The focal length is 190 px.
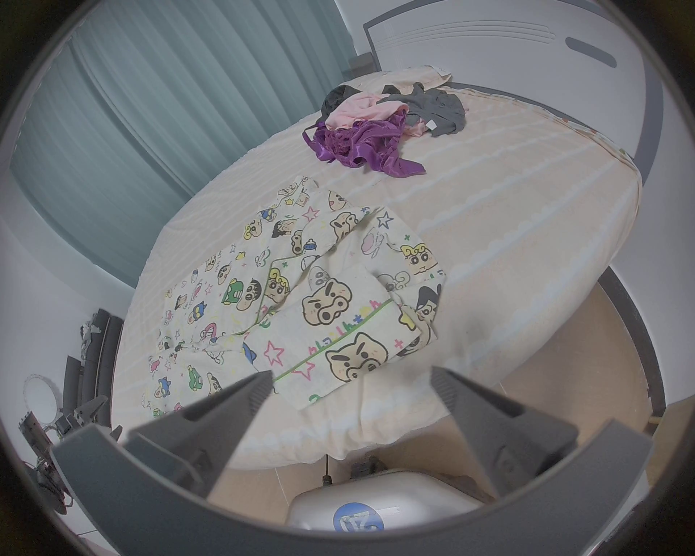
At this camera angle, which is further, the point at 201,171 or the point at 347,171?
the point at 201,171

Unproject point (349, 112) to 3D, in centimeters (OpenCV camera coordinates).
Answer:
(0.7, -42.8, 38.6)

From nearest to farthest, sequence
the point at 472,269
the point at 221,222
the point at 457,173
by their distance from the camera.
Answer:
the point at 472,269, the point at 457,173, the point at 221,222

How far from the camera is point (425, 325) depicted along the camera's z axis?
6.31 inches

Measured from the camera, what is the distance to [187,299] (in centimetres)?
36.2

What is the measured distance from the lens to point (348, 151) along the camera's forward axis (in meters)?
0.38

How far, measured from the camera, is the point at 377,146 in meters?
0.33

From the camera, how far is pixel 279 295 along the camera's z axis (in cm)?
24.7

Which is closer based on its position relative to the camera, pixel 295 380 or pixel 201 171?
pixel 295 380

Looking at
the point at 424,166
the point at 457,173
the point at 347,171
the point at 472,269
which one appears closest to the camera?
the point at 472,269

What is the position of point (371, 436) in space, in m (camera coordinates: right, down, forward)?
(0.024, 0.150, 0.145)

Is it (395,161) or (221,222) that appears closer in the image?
(395,161)

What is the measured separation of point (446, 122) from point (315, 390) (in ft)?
1.78

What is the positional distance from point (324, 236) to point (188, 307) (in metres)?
0.36

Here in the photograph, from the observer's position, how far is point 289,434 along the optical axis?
163 millimetres

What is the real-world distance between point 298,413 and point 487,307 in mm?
223

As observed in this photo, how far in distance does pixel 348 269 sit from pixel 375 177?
23.4 centimetres

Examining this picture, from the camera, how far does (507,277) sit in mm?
162

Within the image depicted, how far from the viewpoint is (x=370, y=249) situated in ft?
0.79

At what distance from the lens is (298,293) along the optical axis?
0.808 feet

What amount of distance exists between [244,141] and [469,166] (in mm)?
1574

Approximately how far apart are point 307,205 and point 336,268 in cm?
13.1

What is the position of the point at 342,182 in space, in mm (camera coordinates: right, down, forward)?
(-9, -192, 352)
